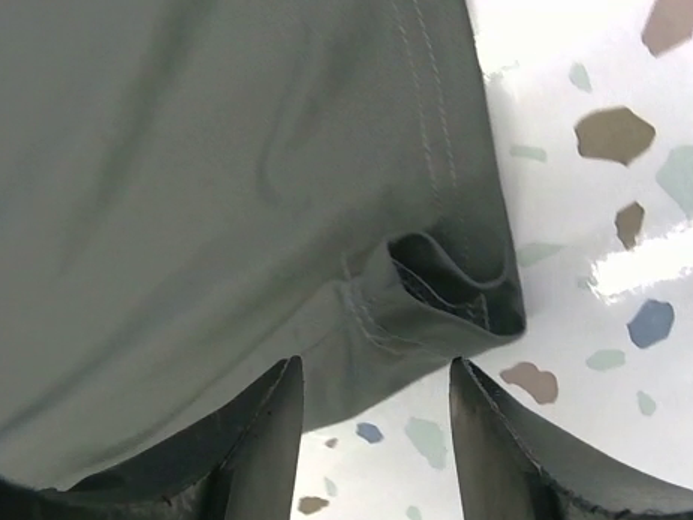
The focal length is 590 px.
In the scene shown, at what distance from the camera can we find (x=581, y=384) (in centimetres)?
18.3

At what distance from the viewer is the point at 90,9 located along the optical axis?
0.209m

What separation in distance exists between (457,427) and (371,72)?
0.363 ft

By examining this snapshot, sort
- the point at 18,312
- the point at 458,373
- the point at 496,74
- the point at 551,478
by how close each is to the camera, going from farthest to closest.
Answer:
the point at 18,312, the point at 496,74, the point at 458,373, the point at 551,478

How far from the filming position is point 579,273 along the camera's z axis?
0.177 meters

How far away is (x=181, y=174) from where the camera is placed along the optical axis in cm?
21.2

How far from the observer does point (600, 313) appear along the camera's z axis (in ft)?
0.581

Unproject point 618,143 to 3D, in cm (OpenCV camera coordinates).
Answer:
(7.8, -3.3, 16.7)

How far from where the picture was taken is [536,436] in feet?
0.293

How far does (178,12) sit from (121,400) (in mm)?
149

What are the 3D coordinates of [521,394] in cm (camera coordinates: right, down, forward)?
(5.8, 4.5, 19.0)

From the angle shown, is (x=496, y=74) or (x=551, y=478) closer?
(x=551, y=478)

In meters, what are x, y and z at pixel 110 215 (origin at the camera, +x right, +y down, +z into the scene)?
(-0.087, -0.016, 0.225)

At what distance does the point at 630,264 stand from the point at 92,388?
21.1 centimetres

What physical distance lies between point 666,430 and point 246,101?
0.173 meters

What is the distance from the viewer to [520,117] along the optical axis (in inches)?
6.83

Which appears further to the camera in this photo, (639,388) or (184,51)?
(184,51)

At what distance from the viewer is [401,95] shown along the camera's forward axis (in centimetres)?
18.3

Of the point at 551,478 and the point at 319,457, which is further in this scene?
the point at 319,457

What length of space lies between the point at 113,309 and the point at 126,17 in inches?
4.15

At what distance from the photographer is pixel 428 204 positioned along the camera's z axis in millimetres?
187

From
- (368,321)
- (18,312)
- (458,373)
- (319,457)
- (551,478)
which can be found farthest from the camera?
(18,312)

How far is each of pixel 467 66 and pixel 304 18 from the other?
0.173 feet
